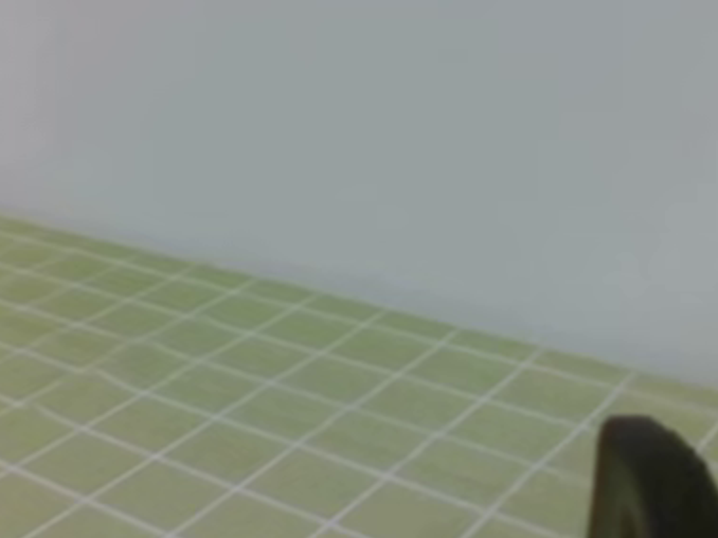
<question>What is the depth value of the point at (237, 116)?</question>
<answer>66.1 cm</answer>
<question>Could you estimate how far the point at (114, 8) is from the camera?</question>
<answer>69.1 cm</answer>
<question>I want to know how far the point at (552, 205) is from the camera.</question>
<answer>55.9 cm</answer>
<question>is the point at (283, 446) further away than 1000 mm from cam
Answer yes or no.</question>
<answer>no</answer>
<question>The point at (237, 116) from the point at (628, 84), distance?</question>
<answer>23.7 cm</answer>
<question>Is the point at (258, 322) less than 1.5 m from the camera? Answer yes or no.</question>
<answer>yes</answer>
